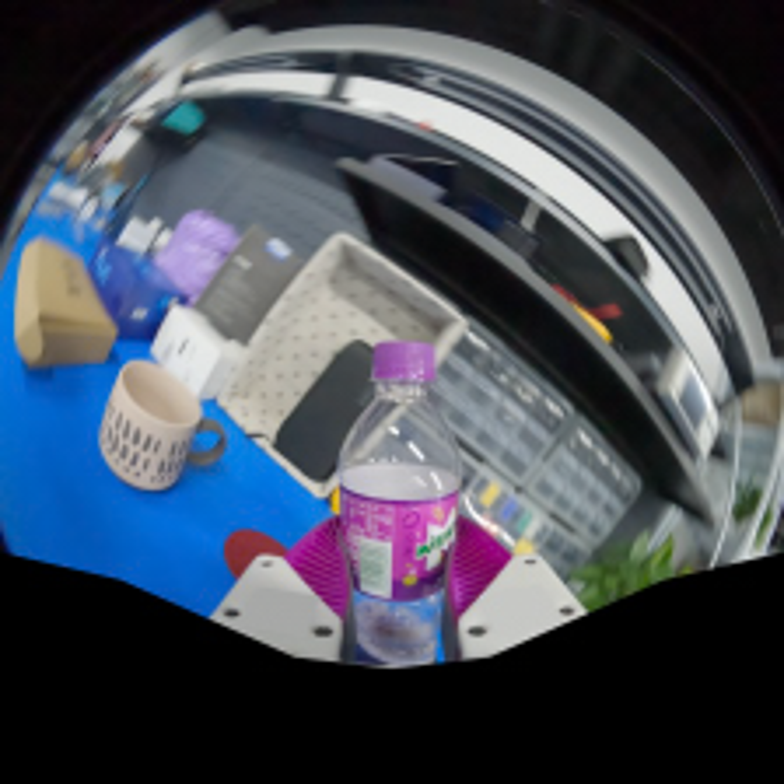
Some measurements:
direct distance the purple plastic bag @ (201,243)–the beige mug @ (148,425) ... 47.3 cm.
